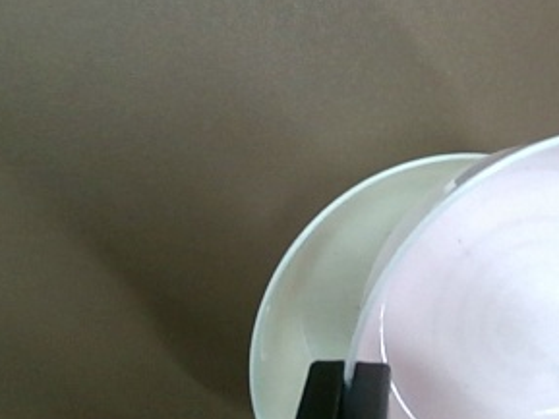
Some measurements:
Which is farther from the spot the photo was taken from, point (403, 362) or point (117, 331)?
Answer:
point (117, 331)
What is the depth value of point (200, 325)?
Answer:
26 centimeters
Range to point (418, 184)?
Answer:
24 centimeters
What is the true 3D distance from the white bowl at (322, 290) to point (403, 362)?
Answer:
5 centimeters
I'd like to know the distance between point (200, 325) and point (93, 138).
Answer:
7 centimeters
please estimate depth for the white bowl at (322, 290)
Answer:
25 centimeters
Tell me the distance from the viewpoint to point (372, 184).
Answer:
24 centimeters
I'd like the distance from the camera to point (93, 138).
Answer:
24 centimeters
